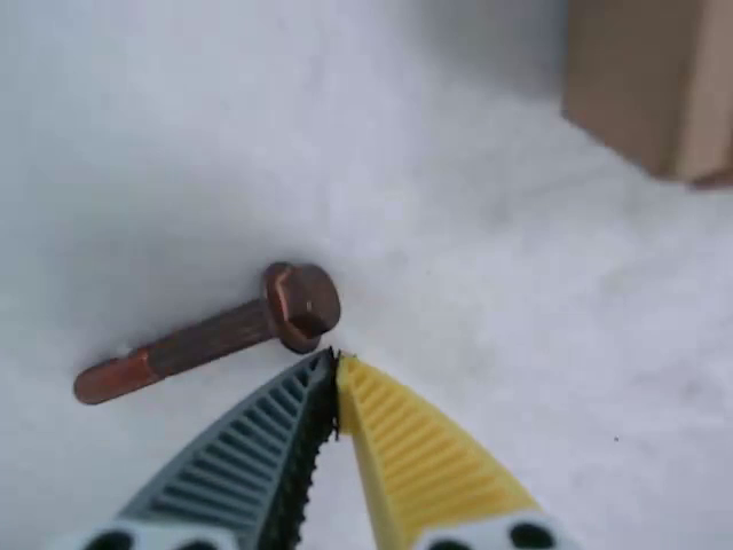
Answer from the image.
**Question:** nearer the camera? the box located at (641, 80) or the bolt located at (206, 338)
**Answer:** box

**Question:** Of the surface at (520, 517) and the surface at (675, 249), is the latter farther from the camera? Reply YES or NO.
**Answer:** YES.

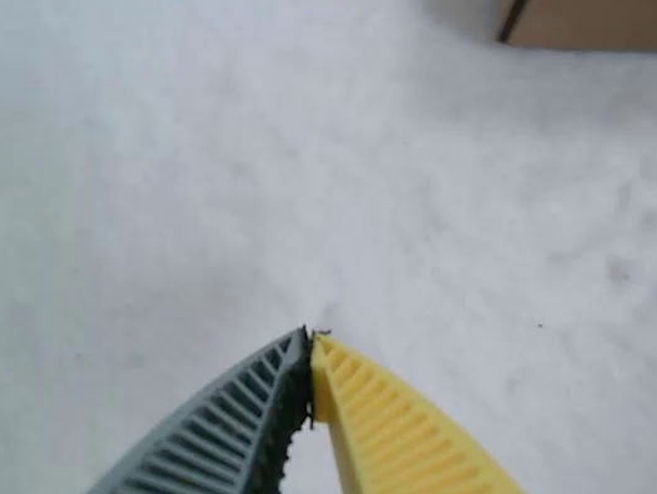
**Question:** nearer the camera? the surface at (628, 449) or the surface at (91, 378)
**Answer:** surface at (628, 449)

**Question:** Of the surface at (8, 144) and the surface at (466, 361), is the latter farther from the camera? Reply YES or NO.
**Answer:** NO.

